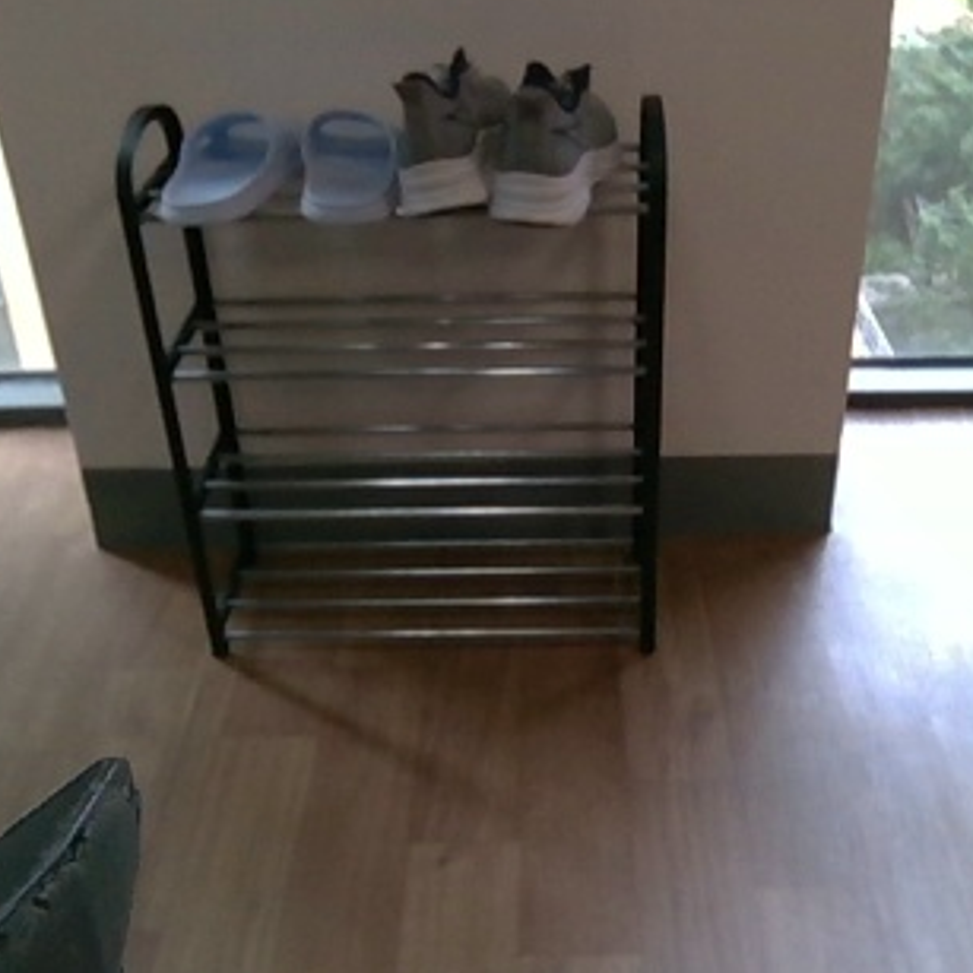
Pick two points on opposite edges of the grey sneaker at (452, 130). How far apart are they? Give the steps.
Real span: about 8.2 cm
Opposite edges: (403, 133), (495, 128)
Span in pixels = sqrt((495 - 403)^2 + (133 - 128)^2) = 92 px
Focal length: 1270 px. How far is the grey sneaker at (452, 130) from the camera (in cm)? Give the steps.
Distance from the camera = focal length * real span / span in pixels = 1270 * 8.2 / 92 = 113.2 cm
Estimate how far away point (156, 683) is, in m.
1.266
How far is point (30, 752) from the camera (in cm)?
119.3
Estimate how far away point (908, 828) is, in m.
1.097
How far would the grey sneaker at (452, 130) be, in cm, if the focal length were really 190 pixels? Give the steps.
Distance from the camera = focal length * real span / span in pixels = 190 * 8.2 / 92 = 16.9 cm
